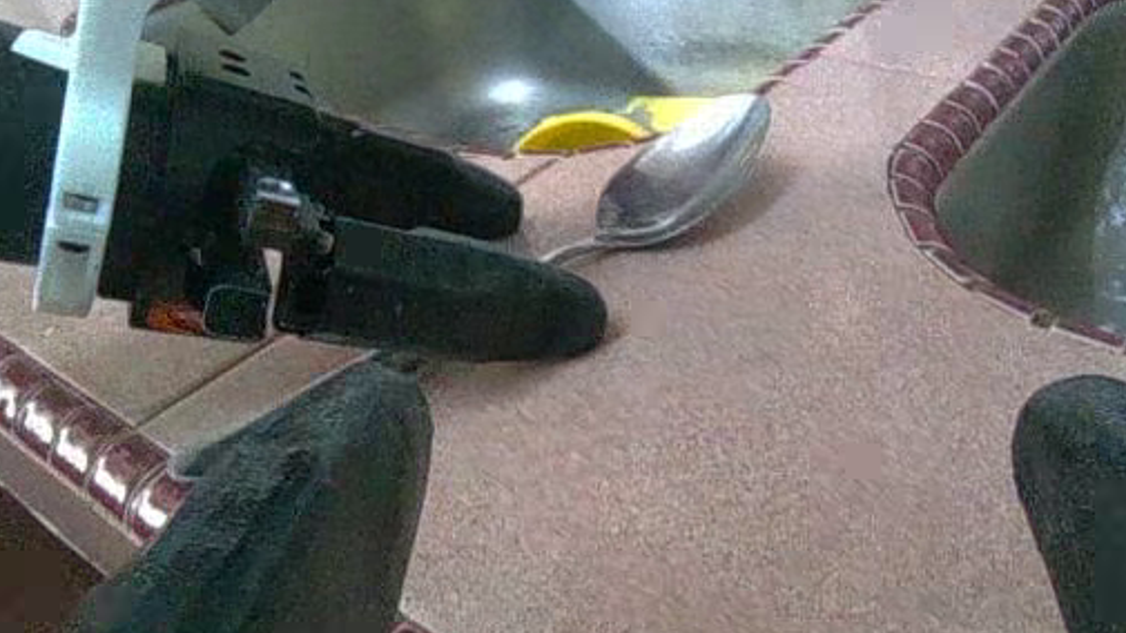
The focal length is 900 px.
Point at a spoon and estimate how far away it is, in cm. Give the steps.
Location: (699, 166)
Edge pixels: (581, 258), (768, 109)
Size in pixels = √((768 − 581)² + (258 − 109)²) = 239 px
True size ≈ 7.1 cm
Distance = focal length × true size / size in pixels = 900 × 7.1 / 239 = 26.7 cm
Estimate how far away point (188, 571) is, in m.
0.06
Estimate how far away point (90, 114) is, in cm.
15.5
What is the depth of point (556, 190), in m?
0.30
